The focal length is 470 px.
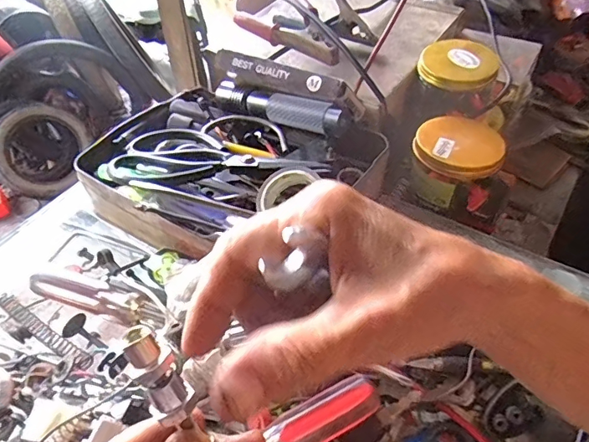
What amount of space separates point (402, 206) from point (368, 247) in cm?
31.9

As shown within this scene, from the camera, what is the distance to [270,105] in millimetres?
463

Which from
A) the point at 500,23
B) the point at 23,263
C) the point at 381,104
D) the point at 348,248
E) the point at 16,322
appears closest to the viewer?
the point at 348,248

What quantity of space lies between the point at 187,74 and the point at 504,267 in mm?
459

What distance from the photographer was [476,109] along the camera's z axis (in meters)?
0.517

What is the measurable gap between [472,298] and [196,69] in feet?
1.494

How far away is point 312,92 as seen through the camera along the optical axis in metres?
0.431

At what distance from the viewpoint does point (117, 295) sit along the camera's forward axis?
37.8 centimetres

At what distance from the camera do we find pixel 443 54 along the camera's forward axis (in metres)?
0.507

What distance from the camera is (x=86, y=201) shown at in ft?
1.569

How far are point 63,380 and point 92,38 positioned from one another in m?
2.015

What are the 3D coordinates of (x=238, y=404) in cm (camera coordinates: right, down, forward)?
(-1.7, 5.5, 14.1)

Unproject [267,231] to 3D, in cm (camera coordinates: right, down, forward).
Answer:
(-1.0, 0.4, 17.8)

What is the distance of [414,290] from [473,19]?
26.51 inches

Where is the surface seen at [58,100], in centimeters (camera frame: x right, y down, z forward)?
(-109.5, -55.6, 217.8)

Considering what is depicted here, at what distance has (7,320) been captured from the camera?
1.255 ft

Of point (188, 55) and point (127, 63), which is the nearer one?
point (188, 55)

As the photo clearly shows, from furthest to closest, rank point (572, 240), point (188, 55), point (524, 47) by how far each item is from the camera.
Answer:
1. point (572, 240)
2. point (524, 47)
3. point (188, 55)

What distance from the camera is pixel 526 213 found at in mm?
631

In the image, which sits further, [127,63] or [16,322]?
[127,63]

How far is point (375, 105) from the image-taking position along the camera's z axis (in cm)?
48.2

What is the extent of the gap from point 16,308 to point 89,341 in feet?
0.257

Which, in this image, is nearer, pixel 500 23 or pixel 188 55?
pixel 188 55
